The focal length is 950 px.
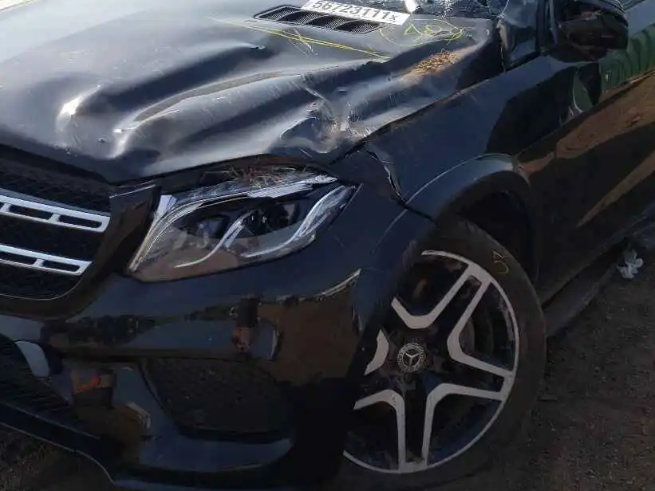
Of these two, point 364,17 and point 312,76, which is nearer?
point 312,76

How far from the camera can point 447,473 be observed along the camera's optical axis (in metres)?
2.61

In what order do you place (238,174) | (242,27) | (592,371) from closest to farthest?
1. (238,174)
2. (242,27)
3. (592,371)

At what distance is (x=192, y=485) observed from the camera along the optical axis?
223 cm

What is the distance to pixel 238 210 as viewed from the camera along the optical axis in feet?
7.13

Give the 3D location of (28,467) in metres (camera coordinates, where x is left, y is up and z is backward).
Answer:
(0.86, -0.63, -2.79)

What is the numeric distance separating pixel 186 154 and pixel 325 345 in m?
0.54

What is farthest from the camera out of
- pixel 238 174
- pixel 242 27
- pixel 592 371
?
pixel 592 371

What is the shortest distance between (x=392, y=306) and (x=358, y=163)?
375mm

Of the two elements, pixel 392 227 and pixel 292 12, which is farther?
pixel 292 12

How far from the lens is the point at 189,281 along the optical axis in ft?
6.98

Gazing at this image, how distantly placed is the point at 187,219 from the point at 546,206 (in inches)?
51.3

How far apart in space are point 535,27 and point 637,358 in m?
1.32

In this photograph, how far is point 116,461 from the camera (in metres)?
2.25

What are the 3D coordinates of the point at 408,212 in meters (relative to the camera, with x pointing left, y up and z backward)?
(-0.20, 0.08, -2.32)

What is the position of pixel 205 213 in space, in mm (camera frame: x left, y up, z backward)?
(278, 75, -2163)

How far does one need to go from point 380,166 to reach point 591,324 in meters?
1.78

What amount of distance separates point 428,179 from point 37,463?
141 cm

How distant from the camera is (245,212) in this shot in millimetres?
2169

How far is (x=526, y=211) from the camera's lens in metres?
2.86

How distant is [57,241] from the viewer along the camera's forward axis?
2217 mm

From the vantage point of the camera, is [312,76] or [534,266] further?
[534,266]

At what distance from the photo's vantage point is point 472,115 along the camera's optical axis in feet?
8.65
